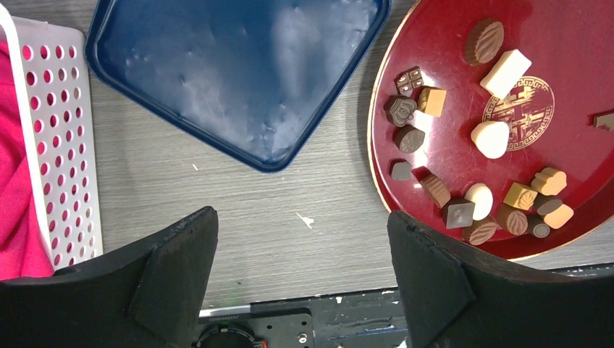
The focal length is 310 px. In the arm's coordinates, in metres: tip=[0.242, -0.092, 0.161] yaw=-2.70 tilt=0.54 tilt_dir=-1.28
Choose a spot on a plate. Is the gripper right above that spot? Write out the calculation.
Plate: pixel (559, 30)
Where the gripper would land: (289, 142)
Offset right in the picture ≈ 0.235 m
Offset up in the picture ≈ 0.096 m
Picture right, in the arm's axes = (cos(yaw), sin(yaw)) = (cos(-2.70), sin(-2.70)) = (-0.904, -0.427)
Picture up, in the arm's axes = (-sin(yaw), cos(yaw)) = (0.427, -0.904)
Move = offset right × picture right + offset up × picture up = 0.235 × (-0.904, -0.427) + 0.096 × (0.427, -0.904) = (-0.171, -0.187) m
Target = tip + move = (0.242, -0.092) + (-0.171, -0.187) = (0.071, -0.279) m
Distance to move = √((-0.171)² + (-0.187)²) = 0.253 m
Lined up (within 0.02 m)? 0.253 ≥ 0.02, so no
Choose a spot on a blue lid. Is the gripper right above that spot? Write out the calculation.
Blue lid: pixel (237, 67)
Where the gripper would land: (289, 142)
Offset right in the picture ≈ -0.042 m
Offset up in the picture ≈ 0.066 m
Picture right, in the arm's axes = (cos(yaw), sin(yaw)) = (cos(-2.70), sin(-2.70)) = (-0.904, -0.427)
Picture up, in the arm's axes = (-sin(yaw), cos(yaw)) = (0.427, -0.904)
Move = offset right × picture right + offset up × picture up = -0.042 × (-0.904, -0.427) + 0.066 × (0.427, -0.904) = (0.066, -0.042) m
Target = tip + move = (0.242, -0.092) + (0.066, -0.042) = (0.308, -0.134) m
Distance to move = √(0.066² + (-0.042)²) = 0.078 m
Lined up (within 0.02 m)? 0.078 ≥ 0.02, so no
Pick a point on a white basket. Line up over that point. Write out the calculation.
White basket: pixel (45, 45)
Where the gripper would land: (289, 142)
Offset right in the picture ≈ -0.158 m
Offset up in the picture ≈ 0.080 m
Picture right, in the arm's axes = (cos(yaw), sin(yaw)) = (cos(-2.70), sin(-2.70)) = (-0.904, -0.427)
Picture up, in the arm's axes = (-sin(yaw), cos(yaw)) = (0.427, -0.904)
Move = offset right × picture right + offset up × picture up = -0.158 × (-0.904, -0.427) + 0.080 × (0.427, -0.904) = (0.177, -0.005) m
Target = tip + move = (0.242, -0.092) + (0.177, -0.005) = (0.419, -0.097) m
Distance to move = √(0.177² + (-0.005)²) = 0.177 m
Lined up before the move (within 0.02 m)? 0.177 ≥ 0.02, so no
